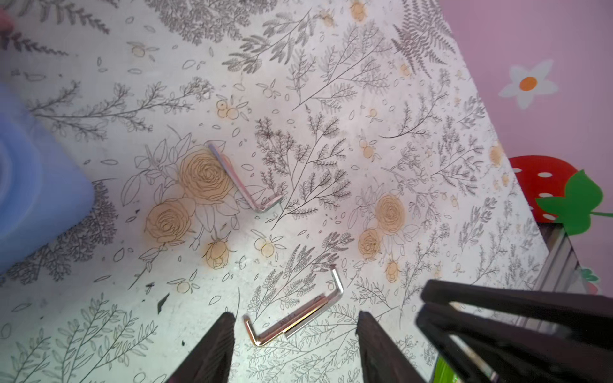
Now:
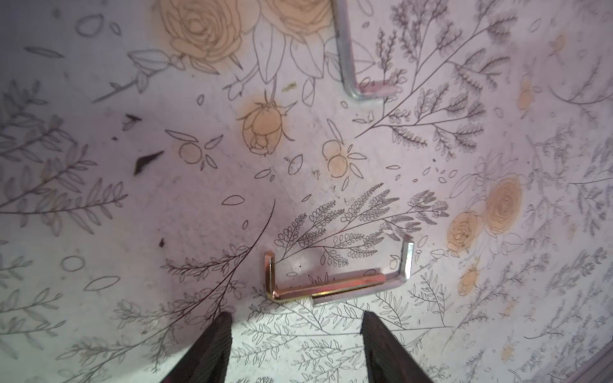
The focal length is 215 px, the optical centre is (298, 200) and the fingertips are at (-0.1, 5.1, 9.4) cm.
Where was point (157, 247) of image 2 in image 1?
[181, 346]
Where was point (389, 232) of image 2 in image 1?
[318, 269]
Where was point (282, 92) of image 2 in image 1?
[220, 231]
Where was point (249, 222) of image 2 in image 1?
[228, 307]
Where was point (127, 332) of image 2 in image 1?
out of view
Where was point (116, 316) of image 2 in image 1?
out of view
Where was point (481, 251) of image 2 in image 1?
[391, 247]
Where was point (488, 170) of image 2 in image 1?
[367, 200]
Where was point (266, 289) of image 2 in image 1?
[252, 341]
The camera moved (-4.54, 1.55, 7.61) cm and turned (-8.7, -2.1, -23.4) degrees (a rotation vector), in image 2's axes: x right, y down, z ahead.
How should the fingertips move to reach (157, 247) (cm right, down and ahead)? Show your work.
Same point in image 1: (181, 346)
Lens distortion: small
Without the rotation = (181, 346) rotated by (8.7, 2.1, 23.4) degrees = (161, 251)
Parallax in x = 161 - 157 = 4 px, too small to triangulate
Estimated depth ≈ 8.5 cm
Right of the camera ≈ -5.5 cm
Down from the camera ≈ 1.7 cm
Offset = (right, down, depth) - fingertips = (-5.5, 1.7, 8.5) - (-0.1, 5.1, 9.4) = (-5.4, -3.4, -0.9) cm
Would the fingertips close on that exact spot? no
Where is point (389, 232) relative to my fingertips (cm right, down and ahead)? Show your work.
Same point in image 1: (318, 269)
Lens distortion: small
Without the rotation = (318, 269) rotated by (8.7, 2.1, 23.4) degrees = (303, 239)
Parallax in x = 303 - 389 = -86 px
Pixels from centre = 303 - 298 = 5 px
Depth = (focal length · move right - pixels from centre · move ahead) / parallax = (215 · (-4.54) - 5 · 7.61) / (-86) = (-976.1 - 38.05) / (-86) = -1014.15 / (-86) = 11.8 cm
Right of the camera ≈ 5.0 cm
Down from the camera ≈ 1.6 cm
Offset = (right, down, depth) - fingertips = (5.0, 1.6, 11.8) - (-0.1, 5.1, 9.4) = (5.1, -3.5, 2.4) cm
Would the fingertips close on that exact spot? no
